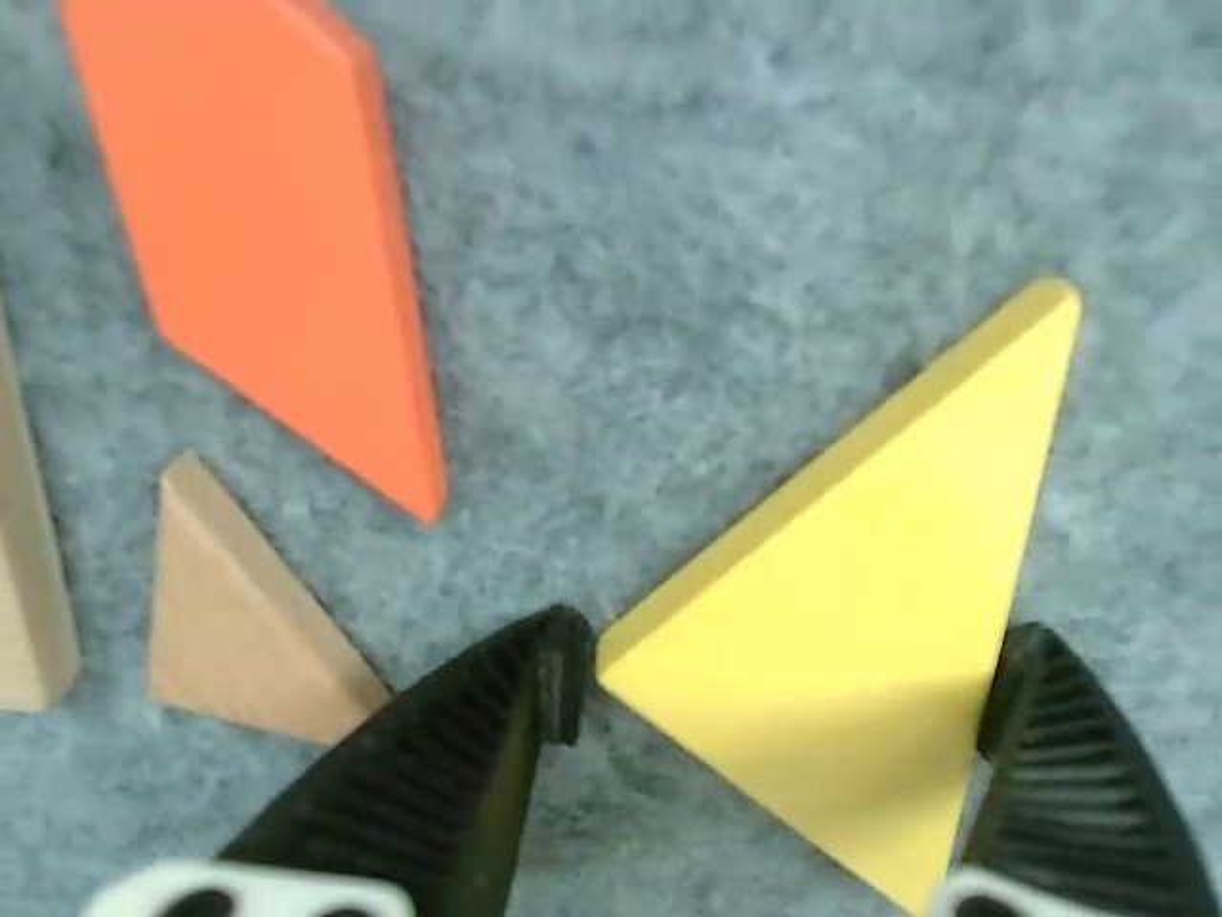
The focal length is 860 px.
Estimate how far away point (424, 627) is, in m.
0.114
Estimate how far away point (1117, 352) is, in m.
0.093
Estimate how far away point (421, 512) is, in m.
0.096
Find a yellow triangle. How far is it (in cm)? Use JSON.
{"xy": [816, 658], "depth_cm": 10.2}
